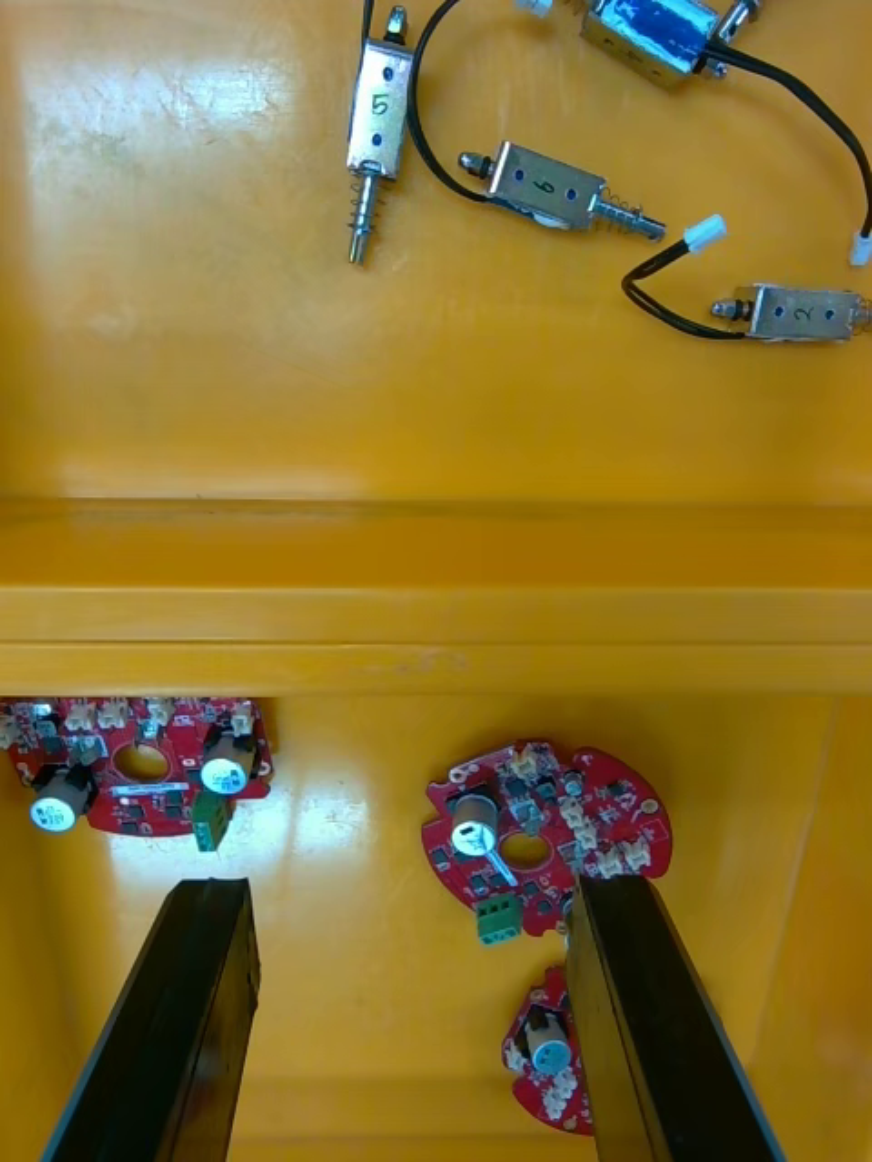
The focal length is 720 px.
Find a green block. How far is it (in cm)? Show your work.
Pixel: (498, 917)
Opposite edges: (478, 922), (522, 917)
Apparent size = √((522 − 478)² + (922 − 917)²) = 44 px
Real size ≈ 1.7 cm
Distance from the camera = focal length × real size / apparent size = 720 × 1.7 / 44 = 27.8 cm
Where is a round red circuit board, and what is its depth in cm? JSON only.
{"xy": [567, 1102], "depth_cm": 30.4}
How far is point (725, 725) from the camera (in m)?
0.261
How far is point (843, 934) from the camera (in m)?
0.256
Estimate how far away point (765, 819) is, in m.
0.275
